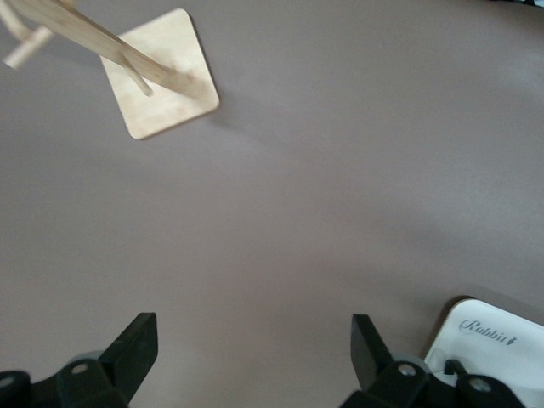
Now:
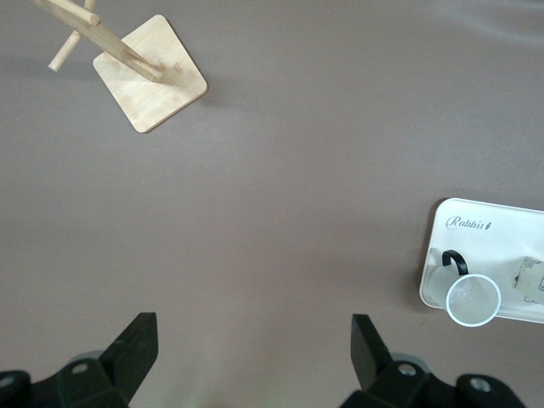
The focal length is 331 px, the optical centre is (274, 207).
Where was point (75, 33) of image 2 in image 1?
[44, 29]
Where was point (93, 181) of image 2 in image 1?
[74, 179]
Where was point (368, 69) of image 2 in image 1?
[412, 124]
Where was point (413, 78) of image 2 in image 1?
[464, 147]
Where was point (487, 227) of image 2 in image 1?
[510, 342]
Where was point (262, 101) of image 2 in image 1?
[278, 134]
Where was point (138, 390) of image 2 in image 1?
on the gripper
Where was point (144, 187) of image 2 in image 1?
[127, 199]
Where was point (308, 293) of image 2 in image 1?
[280, 359]
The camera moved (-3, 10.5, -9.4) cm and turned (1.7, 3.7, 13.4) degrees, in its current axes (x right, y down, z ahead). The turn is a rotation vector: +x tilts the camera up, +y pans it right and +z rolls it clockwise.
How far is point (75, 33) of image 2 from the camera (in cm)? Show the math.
Same point in image 1: (44, 29)
Lens distortion: small
With the camera's turn undone = (44, 29) rotated by (-1.7, -3.7, -13.4) degrees = (-22, 95)
Shift in x = -22 − 75 = -97 px
Pixels from centre = -22 − 274 = -296 px
Depth = (focal length × move right − pixels from centre × move ahead) / shift = (331 × (-3) − (-296) × (-9.4)) / (-97) = (-993 − 2782.4) / (-97) = -3775.4 / (-97) = 38.9 cm
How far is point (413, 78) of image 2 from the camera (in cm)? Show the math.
Same point in image 1: (464, 147)
Lens distortion: small
With the camera's turn undone = (464, 147) rotated by (-1.7, -3.7, -13.4) degrees = (419, 121)
Shift in y = 121 − 78 = 43 px
Pixels from centre = 121 − 207 = -86 px
Depth = (focal length × move down − pixels from centre × move ahead) / shift = (331 × 10.5 − (-86) × (-9.4)) / 43 = (3475.5 − 808.4) / 43 = 2667.1 / 43 = 62.0 cm
